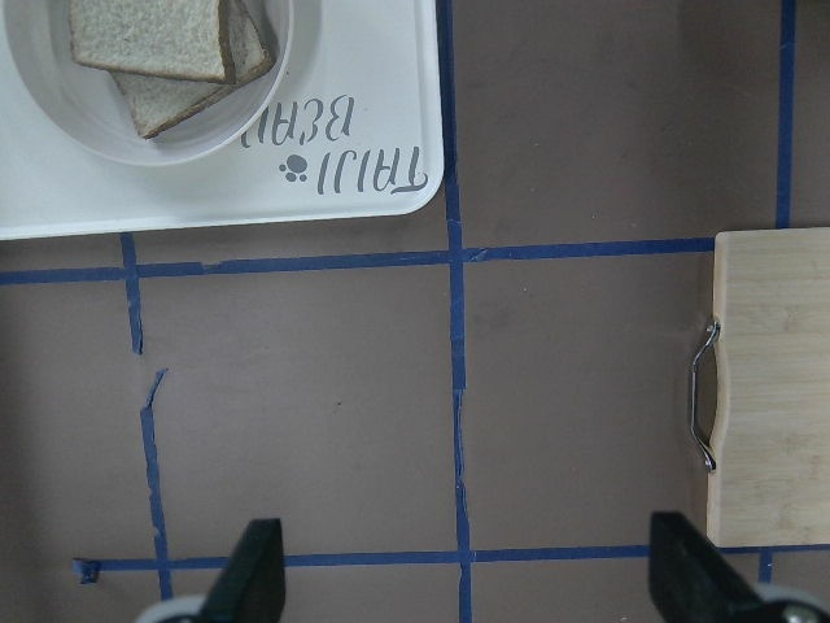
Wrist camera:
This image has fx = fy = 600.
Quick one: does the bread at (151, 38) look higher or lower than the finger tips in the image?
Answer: higher
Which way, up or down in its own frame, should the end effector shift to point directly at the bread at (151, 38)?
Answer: up
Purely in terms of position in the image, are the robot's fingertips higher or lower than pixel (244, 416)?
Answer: lower
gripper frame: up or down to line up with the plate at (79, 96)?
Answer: up
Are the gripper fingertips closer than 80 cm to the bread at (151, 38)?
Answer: yep
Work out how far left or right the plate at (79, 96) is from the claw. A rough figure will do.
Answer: left 26 cm
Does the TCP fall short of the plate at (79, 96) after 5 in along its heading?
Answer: yep
